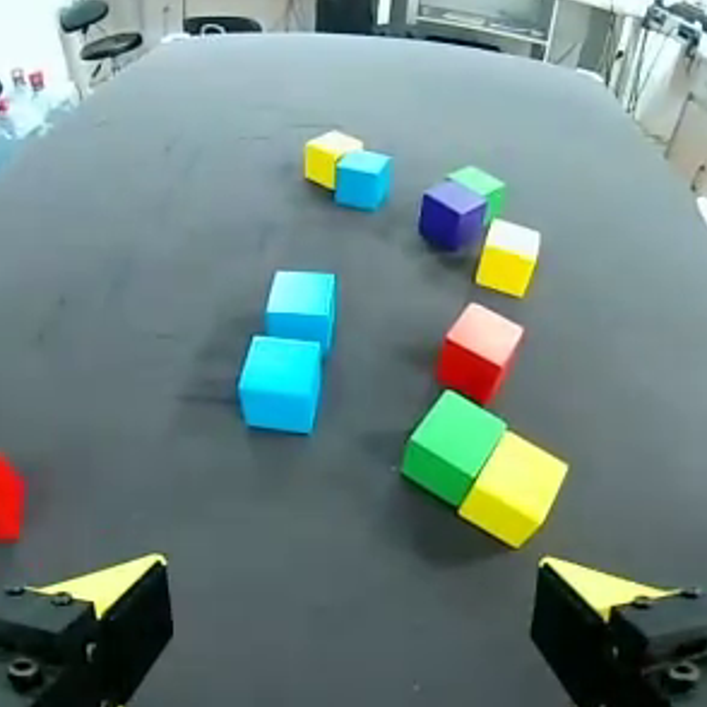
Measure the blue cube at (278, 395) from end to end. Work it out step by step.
Actual size ≈ 3.9 cm
Edges: (274, 428), (285, 339)
Size in the image = √((285 - 274)² + (428 - 339)²) = 90 px
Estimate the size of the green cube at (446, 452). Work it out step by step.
Actual size ≈ 4.0 cm
Edges: (426, 487), (475, 404)
Size in the image = √((475 - 426)² + (487 - 404)²) = 96 px
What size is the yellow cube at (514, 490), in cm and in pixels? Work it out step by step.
Actual size ≈ 3.9 cm
Edges: (491, 531), (540, 448)
Size in the image = √((540 - 491)² + (531 - 448)²) = 96 px
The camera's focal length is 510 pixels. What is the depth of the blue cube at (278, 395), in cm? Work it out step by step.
Depth = focal length × actual size / size in the image = 510 × 3.9 / 90 = 22.1 cm
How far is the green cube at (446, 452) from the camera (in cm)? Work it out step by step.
Depth = focal length × actual size / size in the image = 510 × 4.0 / 96 = 21.2 cm
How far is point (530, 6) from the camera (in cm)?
209.0
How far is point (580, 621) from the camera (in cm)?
8.3
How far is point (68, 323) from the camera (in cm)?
26.3
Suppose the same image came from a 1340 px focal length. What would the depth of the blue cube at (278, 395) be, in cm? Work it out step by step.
Depth = focal length × actual size / size in the image = 1340 × 3.9 / 90 = 58.1 cm
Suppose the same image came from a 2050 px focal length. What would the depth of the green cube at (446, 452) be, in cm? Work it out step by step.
Depth = focal length × actual size / size in the image = 2050 × 4.0 / 96 = 85.4 cm
